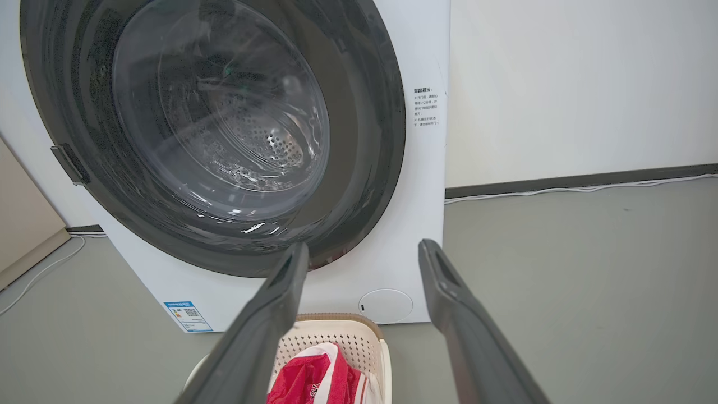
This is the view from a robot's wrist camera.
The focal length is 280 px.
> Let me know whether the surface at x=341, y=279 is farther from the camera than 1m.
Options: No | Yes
No
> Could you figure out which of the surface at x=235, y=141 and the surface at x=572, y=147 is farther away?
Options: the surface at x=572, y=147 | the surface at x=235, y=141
the surface at x=572, y=147
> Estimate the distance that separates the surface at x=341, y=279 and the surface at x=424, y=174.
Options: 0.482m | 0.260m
0.260m
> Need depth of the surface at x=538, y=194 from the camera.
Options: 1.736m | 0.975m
0.975m
